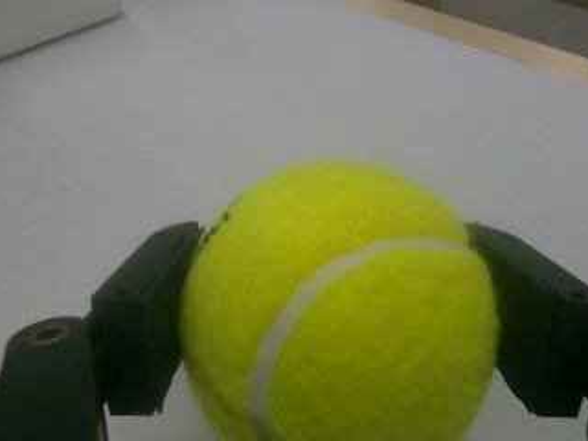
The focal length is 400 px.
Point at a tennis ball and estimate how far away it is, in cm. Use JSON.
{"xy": [339, 315], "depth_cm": 6.3}
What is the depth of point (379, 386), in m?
0.063
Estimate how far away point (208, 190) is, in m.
0.195
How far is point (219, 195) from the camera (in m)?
0.193
